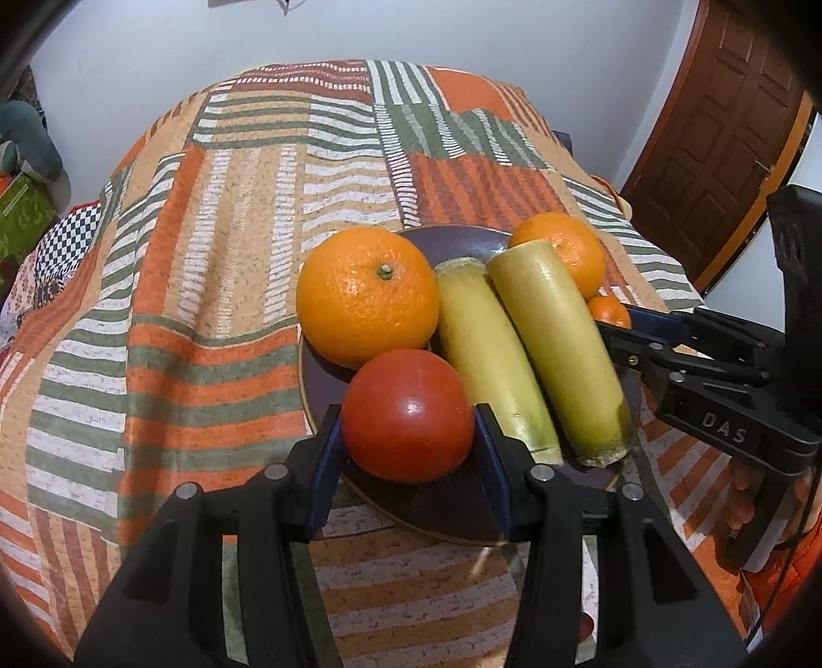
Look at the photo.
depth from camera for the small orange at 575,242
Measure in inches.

6 in

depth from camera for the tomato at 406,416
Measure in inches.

4 in

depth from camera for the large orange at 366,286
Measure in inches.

5 in

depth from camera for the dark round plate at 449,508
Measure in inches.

5 in

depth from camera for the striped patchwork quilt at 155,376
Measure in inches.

5 in

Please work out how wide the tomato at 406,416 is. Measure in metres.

0.04 m

